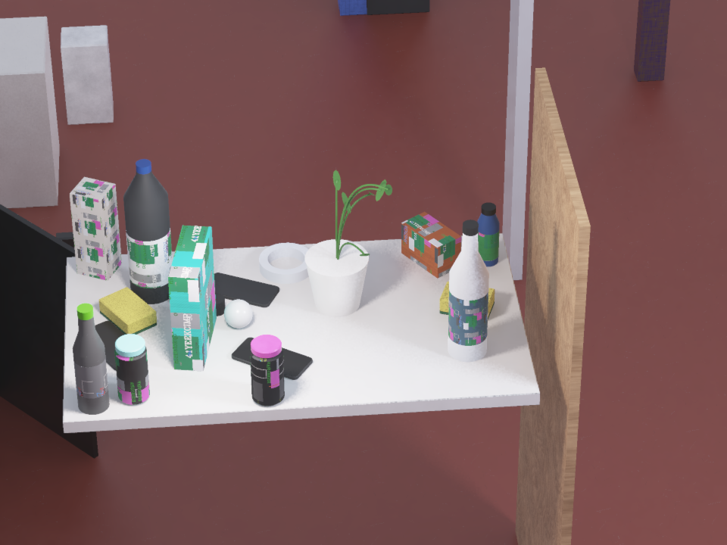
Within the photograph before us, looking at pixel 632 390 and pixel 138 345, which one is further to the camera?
pixel 632 390

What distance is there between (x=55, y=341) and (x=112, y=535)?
47.8 cm

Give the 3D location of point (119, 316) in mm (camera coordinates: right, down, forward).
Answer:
(-482, 87, 4707)

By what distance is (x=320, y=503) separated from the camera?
5.587 metres

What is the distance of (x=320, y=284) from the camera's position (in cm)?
470.5

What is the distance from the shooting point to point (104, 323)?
473.3cm

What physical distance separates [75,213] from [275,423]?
1.201 m

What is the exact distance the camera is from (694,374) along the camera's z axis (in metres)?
5.970

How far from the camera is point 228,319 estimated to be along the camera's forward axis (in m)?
4.705

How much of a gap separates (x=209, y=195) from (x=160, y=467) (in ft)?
3.779

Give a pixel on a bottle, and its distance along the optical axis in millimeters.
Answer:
(90, 365), 4446 millimeters

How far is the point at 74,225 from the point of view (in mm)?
4810

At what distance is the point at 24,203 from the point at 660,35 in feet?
6.319

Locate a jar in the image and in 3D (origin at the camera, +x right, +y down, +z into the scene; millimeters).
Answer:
(132, 369), at (-435, 183, 4482)

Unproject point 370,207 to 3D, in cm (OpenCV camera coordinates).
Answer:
(2.0, -18.1, 657.4)

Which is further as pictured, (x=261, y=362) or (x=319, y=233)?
(x=319, y=233)

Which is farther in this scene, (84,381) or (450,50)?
(450,50)

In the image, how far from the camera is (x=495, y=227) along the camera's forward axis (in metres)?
4.842

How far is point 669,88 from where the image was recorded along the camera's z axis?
706.3 cm
